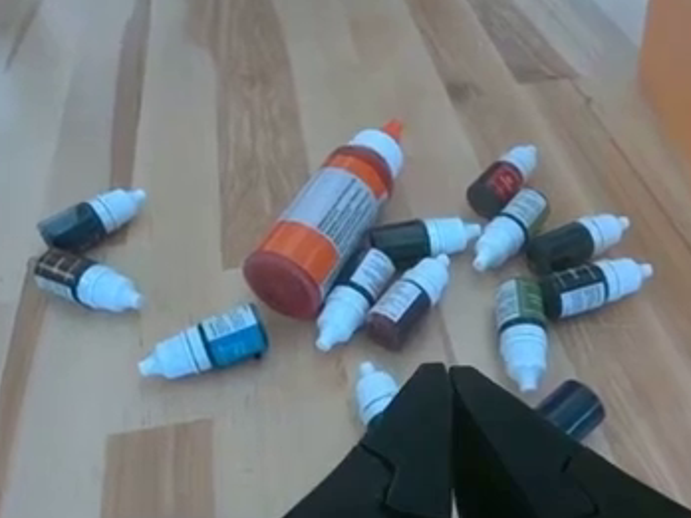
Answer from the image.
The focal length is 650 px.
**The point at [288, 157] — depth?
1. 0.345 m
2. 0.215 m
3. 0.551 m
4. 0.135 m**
1.

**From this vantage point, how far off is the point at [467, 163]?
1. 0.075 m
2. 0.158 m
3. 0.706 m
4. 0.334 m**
4.

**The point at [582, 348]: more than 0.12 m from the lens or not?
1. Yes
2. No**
1.

